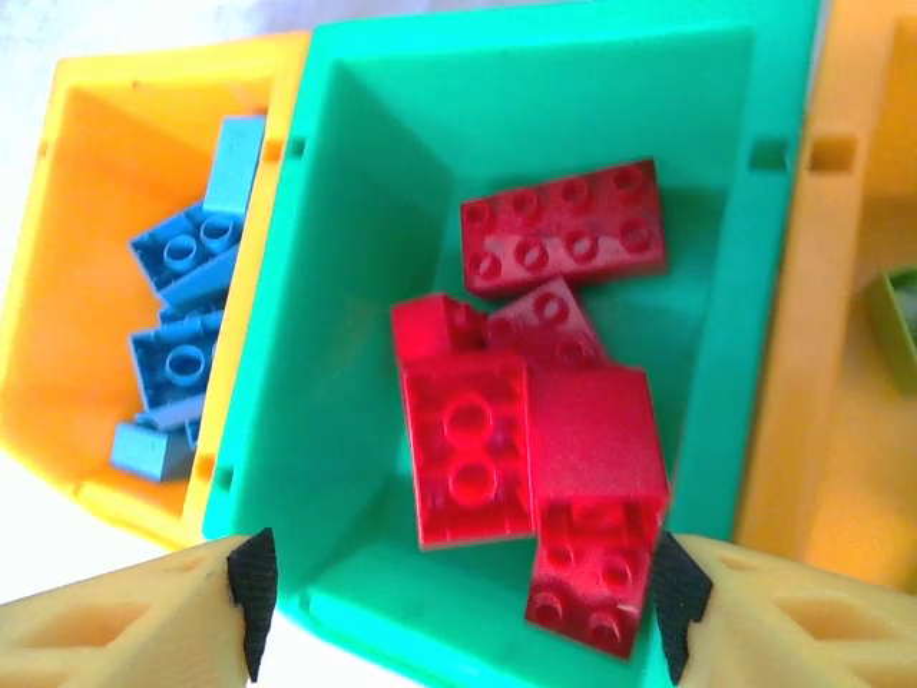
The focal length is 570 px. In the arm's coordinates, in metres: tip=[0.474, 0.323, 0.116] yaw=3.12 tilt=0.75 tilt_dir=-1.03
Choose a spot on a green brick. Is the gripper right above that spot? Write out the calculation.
Green brick: at (896, 323)
Where the gripper would land: (565, 518)
Offset right in the picture ≈ 0.081 m
Offset up in the picture ≈ 0.050 m
Picture right, in the arm's axes = (cos(yaw), sin(yaw)) = (cos(3.12), sin(3.12)) = (-1.000, 0.022)
Picture up, in the arm's axes = (-sin(yaw), cos(yaw)) = (-0.022, -1.000)
Move = offset right × picture right + offset up × picture up = 0.081 × (-1.000, 0.022) + 0.050 × (-0.022, -1.000) = (-0.082, -0.048) m
Target = tip + move = (0.474, 0.323) + (-0.082, -0.048) = (0.392, 0.275) m
Distance to move = √((-0.082)² + (-0.048)²) = 0.095 m
Lined up (within 0.02 m)? 0.095 ≥ 0.02, so no
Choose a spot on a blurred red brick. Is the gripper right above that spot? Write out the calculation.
Blurred red brick: at (591, 574)
Where the gripper would land: (565, 518)
Offset right in the picture ≈ 0.002 m
Offset up in the picture ≈ -0.017 m
Picture right, in the arm's axes = (cos(yaw), sin(yaw)) = (cos(3.12), sin(3.12)) = (-1.000, 0.022)
Picture up, in the arm's axes = (-sin(yaw), cos(yaw)) = (-0.022, -1.000)
Move = offset right × picture right + offset up × picture up = 0.002 × (-1.000, 0.022) + (-0.017) × (-0.022, -1.000) = (-0.002, 0.017) m
Target = tip + move = (0.474, 0.323) + (-0.002, 0.017) = (0.472, 0.340) m
Distance to move = √((-0.002)² + 0.017²) = 0.017 m
Lined up (within 0.02 m)? 0.017 < 0.02, so yes
